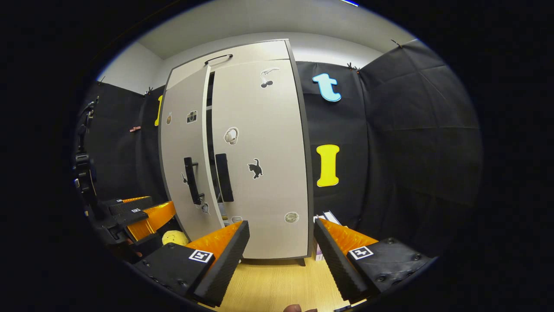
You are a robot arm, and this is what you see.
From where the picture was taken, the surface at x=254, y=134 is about thirty-five centimetres away.
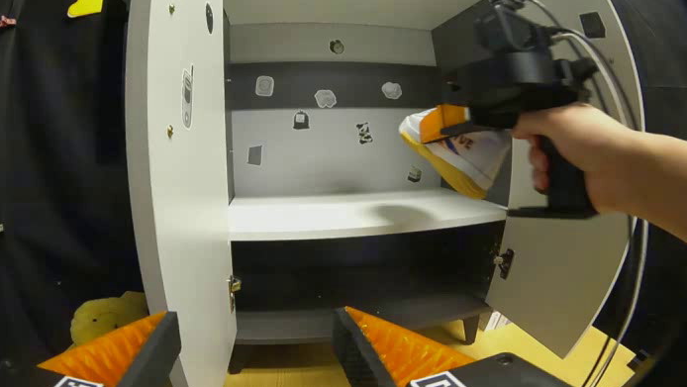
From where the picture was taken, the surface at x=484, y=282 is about fifty-seven centimetres away.
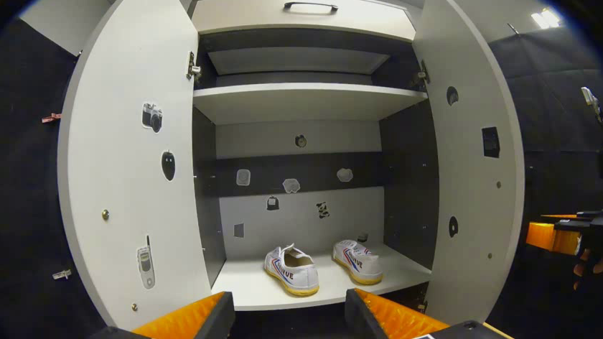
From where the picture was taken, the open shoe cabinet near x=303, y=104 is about fifty-one centimetres away.
